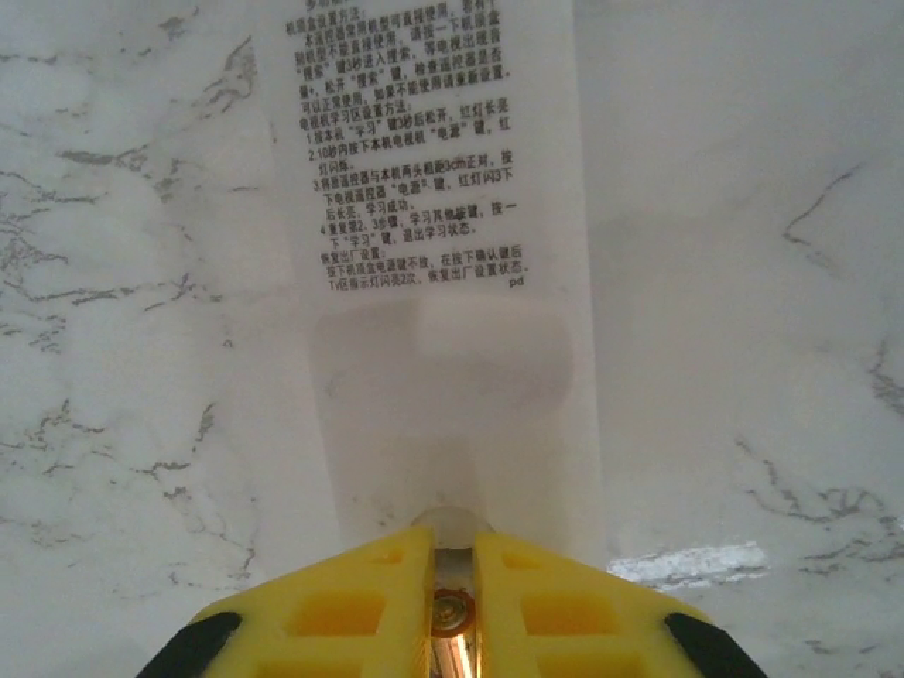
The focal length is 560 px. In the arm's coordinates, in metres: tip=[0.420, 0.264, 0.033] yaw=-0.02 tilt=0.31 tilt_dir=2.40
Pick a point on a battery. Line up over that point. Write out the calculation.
Battery: at (452, 619)
Where the gripper would land: (460, 545)
Gap right in the image: about 0.000 m
Gap up in the image: about -0.010 m
Image right, in the arm's axes = (cos(yaw), sin(yaw)) = (cos(-0.02), sin(-0.02)) = (1.000, -0.020)
Image up, in the arm's axes = (-sin(yaw), cos(yaw)) = (0.020, 1.000)
Move = gap right * image right + gap up * image up = 0.000 * (1.000, -0.020) + (-0.010) * (0.020, 1.000) = (0.000, -0.010) m
Target = tip + move = (0.420, 0.264) + (0.000, -0.010) = (0.420, 0.254) m
Distance to move = sqrt(0.000^2 + (-0.010)^2) = 0.010 m
Lined up before moving (within 0.02 m)? 0.010 < 0.02, so yes
